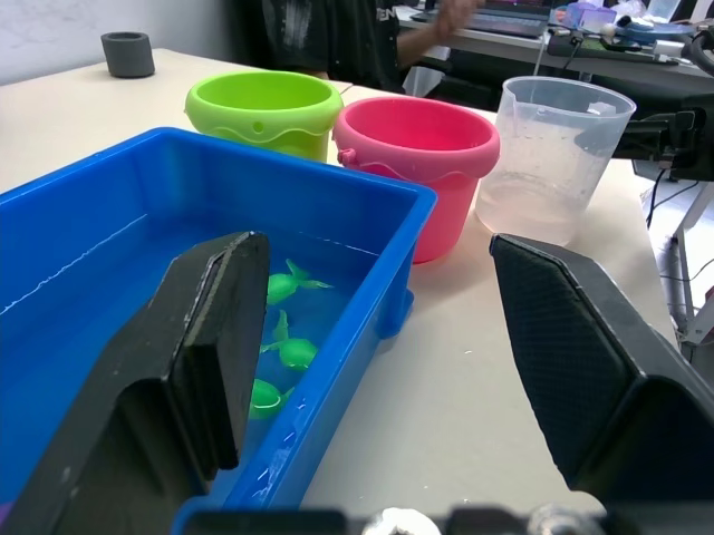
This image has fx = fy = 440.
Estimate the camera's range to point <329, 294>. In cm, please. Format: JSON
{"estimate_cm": 27.4}
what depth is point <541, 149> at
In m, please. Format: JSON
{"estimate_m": 0.315}
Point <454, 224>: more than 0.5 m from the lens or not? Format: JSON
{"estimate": false}
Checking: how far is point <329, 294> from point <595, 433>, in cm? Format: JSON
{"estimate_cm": 21.9}
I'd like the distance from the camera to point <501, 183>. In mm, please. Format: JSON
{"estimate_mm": 345}
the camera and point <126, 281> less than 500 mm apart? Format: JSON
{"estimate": true}
